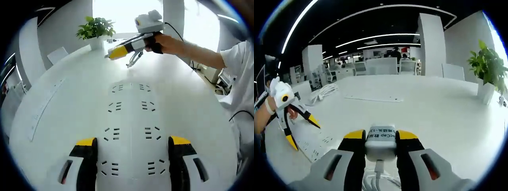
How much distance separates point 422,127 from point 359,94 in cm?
34.3

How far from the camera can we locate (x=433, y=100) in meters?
0.314

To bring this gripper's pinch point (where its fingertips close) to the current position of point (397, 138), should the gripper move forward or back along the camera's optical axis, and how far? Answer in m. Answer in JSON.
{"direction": "back", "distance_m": 0.036}

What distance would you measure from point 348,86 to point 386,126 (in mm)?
578

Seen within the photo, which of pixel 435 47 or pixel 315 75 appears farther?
pixel 315 75

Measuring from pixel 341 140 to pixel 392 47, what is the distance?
210.92 inches

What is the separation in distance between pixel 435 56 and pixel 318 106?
2.682 metres

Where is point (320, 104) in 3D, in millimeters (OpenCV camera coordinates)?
(-317, 49, 354)

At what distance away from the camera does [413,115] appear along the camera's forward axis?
0.814 feet

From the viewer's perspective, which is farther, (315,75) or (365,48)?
(365,48)

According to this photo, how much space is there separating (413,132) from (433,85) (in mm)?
447

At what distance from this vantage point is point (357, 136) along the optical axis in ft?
0.283

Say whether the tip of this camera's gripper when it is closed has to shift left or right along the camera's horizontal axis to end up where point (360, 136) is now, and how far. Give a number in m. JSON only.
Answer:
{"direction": "left", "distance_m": 0.034}

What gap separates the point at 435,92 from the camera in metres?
0.385

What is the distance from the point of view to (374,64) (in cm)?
115.8

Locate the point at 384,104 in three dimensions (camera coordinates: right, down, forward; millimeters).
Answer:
(11, 35, 326)

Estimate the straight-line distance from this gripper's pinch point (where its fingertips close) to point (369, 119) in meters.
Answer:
0.133

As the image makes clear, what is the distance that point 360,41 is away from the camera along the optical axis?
417.5 cm

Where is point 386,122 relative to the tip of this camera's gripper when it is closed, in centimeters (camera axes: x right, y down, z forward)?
(0.3, 2.3, 10.3)

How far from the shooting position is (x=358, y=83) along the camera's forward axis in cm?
64.3

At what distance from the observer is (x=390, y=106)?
306mm

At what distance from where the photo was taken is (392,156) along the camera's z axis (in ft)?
0.248

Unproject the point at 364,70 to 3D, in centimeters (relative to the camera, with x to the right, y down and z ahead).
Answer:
(-51.5, -76.3, 243.5)

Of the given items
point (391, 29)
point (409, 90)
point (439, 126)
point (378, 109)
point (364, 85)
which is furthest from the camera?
point (391, 29)

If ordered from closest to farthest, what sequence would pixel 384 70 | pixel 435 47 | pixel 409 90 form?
pixel 409 90
pixel 384 70
pixel 435 47

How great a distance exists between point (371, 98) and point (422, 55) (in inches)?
106.52

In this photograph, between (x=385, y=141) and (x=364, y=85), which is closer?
(x=385, y=141)
